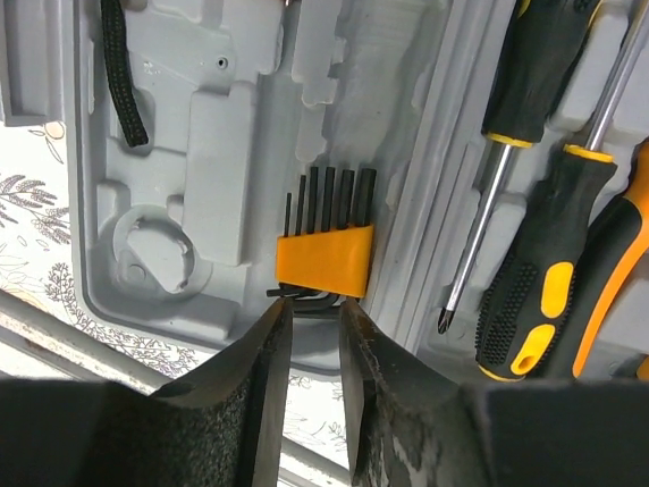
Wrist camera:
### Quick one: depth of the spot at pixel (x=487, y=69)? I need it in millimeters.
130mm, roughly.

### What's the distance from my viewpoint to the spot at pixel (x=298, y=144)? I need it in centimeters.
About 15.5cm from the camera.

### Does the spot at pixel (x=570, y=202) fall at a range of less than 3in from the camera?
no

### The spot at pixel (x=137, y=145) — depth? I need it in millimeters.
I'd say 167mm.

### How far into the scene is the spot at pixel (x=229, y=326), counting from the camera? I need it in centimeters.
Depth: 18.1cm.

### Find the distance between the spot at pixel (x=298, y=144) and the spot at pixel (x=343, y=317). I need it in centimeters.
I'd say 6.3cm.

